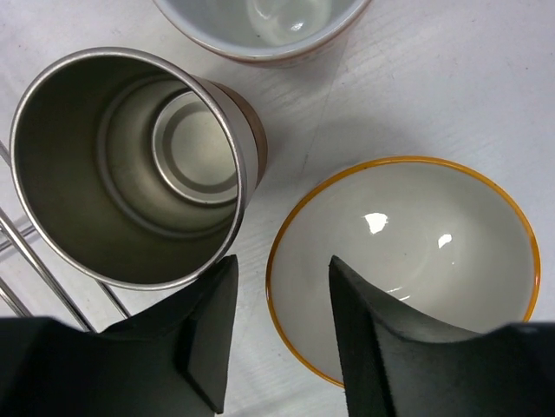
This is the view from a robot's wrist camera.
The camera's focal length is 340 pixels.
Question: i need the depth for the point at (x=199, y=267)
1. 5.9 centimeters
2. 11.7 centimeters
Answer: 2

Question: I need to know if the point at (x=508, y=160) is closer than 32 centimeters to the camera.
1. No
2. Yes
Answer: 2

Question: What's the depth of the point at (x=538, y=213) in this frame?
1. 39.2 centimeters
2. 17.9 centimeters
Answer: 2

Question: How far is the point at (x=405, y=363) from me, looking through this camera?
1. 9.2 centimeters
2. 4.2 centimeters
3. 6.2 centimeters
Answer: 3

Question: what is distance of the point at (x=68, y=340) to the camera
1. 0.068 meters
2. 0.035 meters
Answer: 2

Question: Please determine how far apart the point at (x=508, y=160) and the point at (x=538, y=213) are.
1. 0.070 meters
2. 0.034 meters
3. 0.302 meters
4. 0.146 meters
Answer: 2

